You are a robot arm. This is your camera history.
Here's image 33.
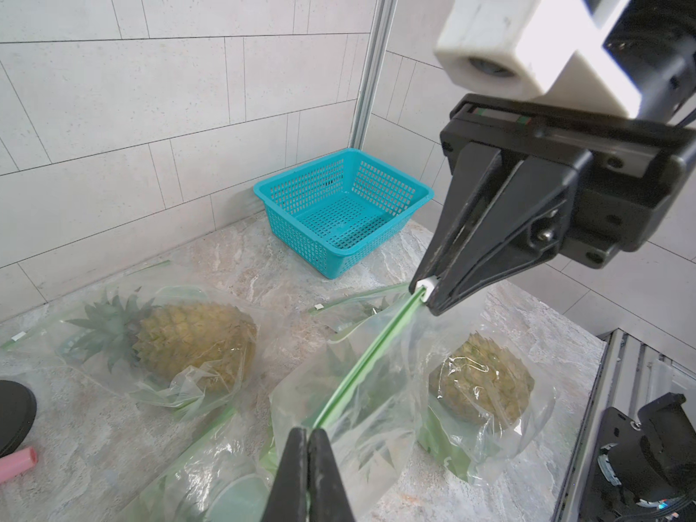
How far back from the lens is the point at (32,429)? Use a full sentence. Looking through the camera, the point at (32,429) is about 11.9 inches away.
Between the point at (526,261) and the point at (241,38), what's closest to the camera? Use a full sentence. Between the point at (241,38) and the point at (526,261), the nearer to the camera turns out to be the point at (526,261).
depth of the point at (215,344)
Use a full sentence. Measured from the camera, the point at (215,344) is 12.9 inches away.
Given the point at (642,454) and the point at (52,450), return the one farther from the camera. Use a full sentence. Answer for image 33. Ranking the point at (642,454) and the point at (52,450) by depth, the farther comes out as the point at (642,454).
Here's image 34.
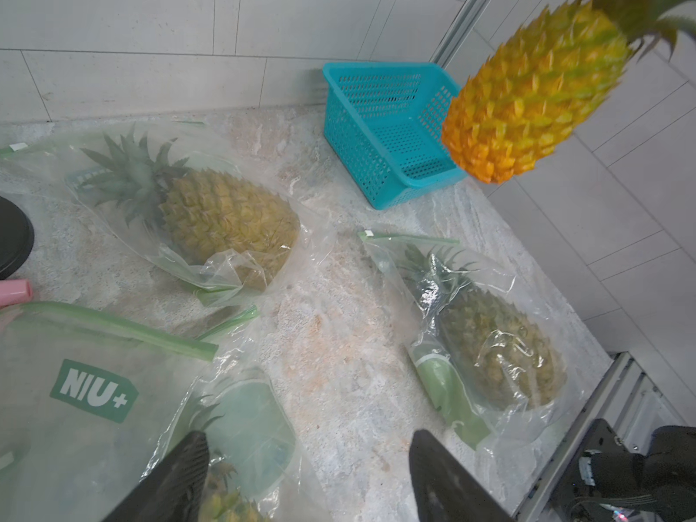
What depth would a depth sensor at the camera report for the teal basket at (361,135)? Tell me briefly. The depth of the teal basket at (361,135) is 18.6 inches.
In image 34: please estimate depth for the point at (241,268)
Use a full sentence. The point at (241,268) lies at roughly 10.3 inches from the camera.
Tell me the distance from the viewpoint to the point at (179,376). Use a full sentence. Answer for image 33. From the lens, the point at (179,376) is about 11.7 inches away.
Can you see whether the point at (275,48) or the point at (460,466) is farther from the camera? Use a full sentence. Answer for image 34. Comparing how far the point at (275,48) and the point at (460,466) are from the camera, the farther is the point at (275,48).
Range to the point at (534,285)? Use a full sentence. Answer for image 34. Relative to the camera, the point at (534,285) sits at a depth of 25.3 inches.
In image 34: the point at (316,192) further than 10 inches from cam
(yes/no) yes
